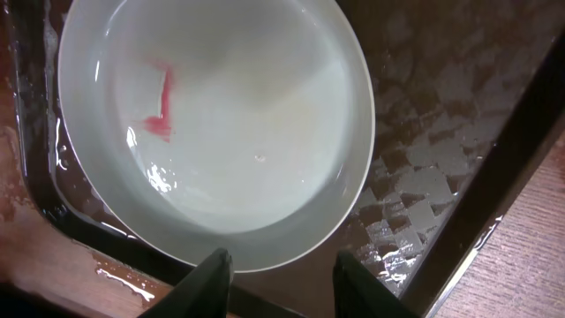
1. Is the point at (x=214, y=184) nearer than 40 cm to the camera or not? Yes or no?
yes
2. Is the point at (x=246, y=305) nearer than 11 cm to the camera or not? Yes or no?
no
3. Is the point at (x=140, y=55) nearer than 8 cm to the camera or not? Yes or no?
no
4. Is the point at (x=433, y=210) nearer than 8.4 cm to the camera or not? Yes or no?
no
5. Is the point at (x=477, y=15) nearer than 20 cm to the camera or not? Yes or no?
yes
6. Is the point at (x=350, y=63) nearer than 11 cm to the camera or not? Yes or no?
no
